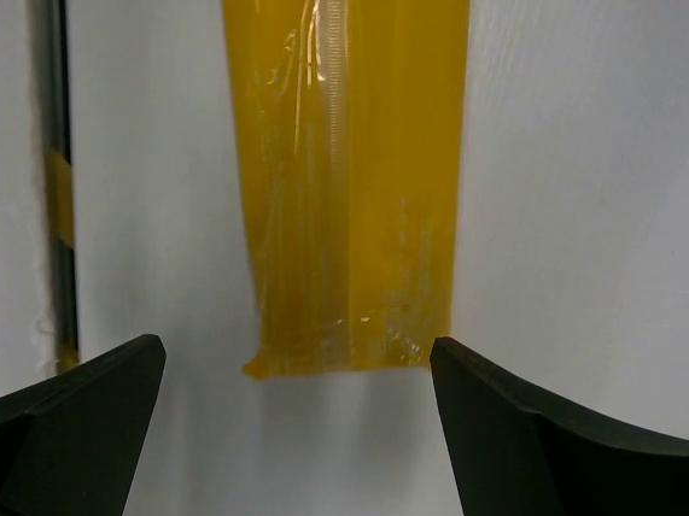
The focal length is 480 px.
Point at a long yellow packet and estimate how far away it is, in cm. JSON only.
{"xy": [349, 84], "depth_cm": 17.1}
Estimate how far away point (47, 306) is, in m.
0.207
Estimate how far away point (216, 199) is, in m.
0.191
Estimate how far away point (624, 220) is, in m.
0.185
